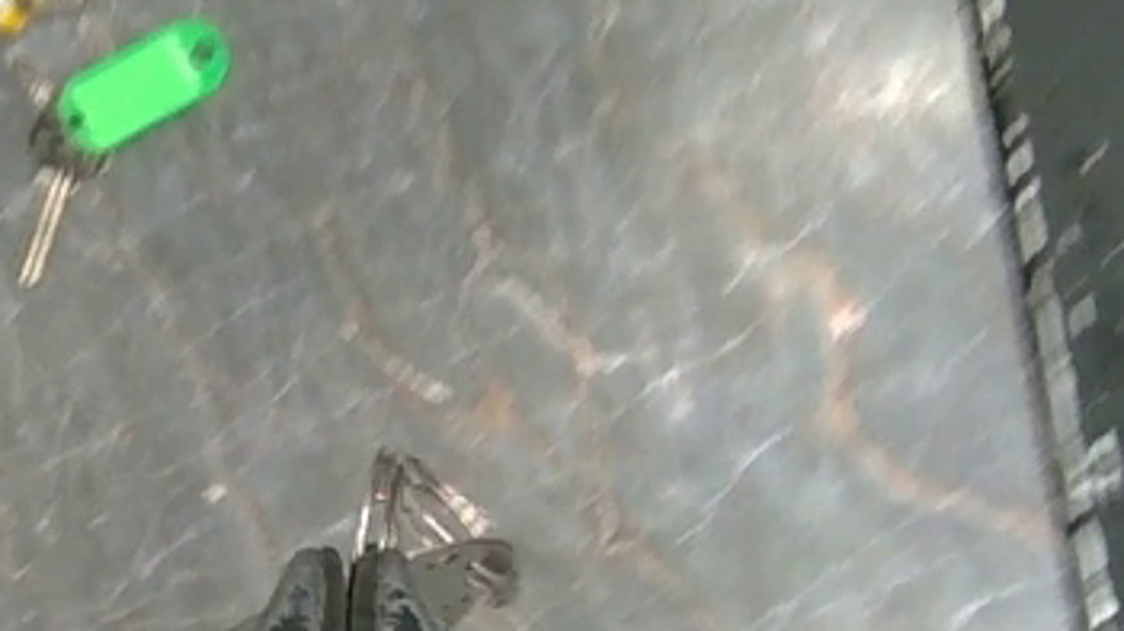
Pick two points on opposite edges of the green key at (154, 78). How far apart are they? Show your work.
True size ≈ 4.9 cm
Edge pixels: (66, 128), (222, 41)
Apparent size = sqrt((222 - 66)^2 + (128 - 41)^2) = 179 px
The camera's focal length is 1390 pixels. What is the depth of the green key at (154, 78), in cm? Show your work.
Depth = focal length * true size / apparent size = 1390 * 4.9 / 179 = 38.1 cm
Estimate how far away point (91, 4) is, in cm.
38.2
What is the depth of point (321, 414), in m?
0.369
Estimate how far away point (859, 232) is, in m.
0.354
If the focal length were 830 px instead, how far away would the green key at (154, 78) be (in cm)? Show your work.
Depth = focal length * true size / apparent size = 830 * 4.9 / 179 = 22.7 cm
